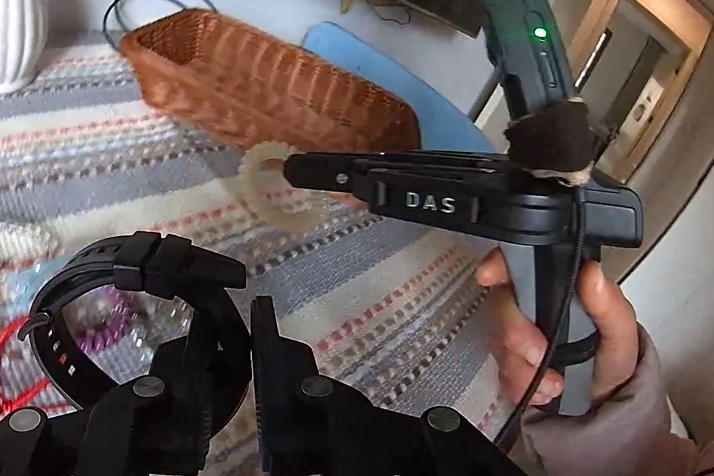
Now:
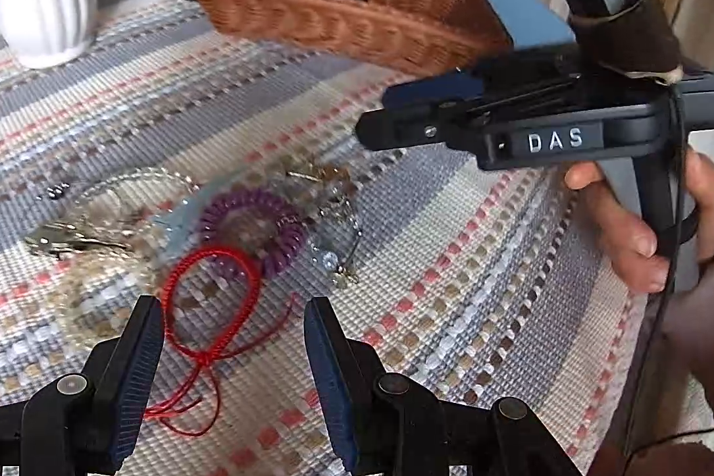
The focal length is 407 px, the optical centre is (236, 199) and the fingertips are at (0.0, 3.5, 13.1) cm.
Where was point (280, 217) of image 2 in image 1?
[116, 304]
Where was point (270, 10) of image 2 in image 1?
[192, 97]
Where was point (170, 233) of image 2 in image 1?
[18, 290]
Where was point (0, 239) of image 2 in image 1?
out of view
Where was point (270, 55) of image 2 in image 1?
[181, 140]
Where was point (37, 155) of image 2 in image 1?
out of view
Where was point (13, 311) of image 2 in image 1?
out of view
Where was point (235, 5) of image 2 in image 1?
[162, 83]
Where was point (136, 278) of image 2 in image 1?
out of view
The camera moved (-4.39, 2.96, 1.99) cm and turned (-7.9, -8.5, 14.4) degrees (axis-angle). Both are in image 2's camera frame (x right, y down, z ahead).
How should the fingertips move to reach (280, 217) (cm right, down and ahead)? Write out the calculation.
In image 1: (116, 304)
Lens distortion: small
Without the rotation = (116, 304) rotated by (7.9, 8.5, -14.4) degrees = (202, 262)
Disparity in x = 202 - 280 = -78 px
Pixels from centre = 202 - 236 = -34 px
Depth = (focal length · move right - pixels from centre · move ahead) / disparity = (407 · (-4.39) - (-34) · 1.99) / (-78) = (-1786.73 - (-67.66)) / (-78) = -1719.07 / (-78) = 22.0 cm
Right of the camera = (x - centre x) · depth / focal length = (280 - 236) · 22.0 / 407 = 2.4 cm
Down from the camera = (y - centre y) · depth / focal length = (217 - 199) · 22.0 / 407 = 1.0 cm
Offset = (right, down, depth) - fingertips = (2.4, 1.0, 22.0) - (0.0, 3.5, 13.1) = (2.4, -2.5, 8.9) cm
Between the fingers? no
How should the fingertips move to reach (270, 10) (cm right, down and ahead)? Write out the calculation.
In image 1: (192, 97)
Lens distortion: too large to triangulate
Estimated depth ≈ 30.7 cm
Right of the camera ≈ 2.8 cm
Down from the camera ≈ -15.6 cm
Offset = (right, down, depth) - fingertips = (2.8, -15.6, 30.7) - (0.0, 3.5, 13.1) = (2.8, -19.1, 17.6) cm
Between the fingers? no
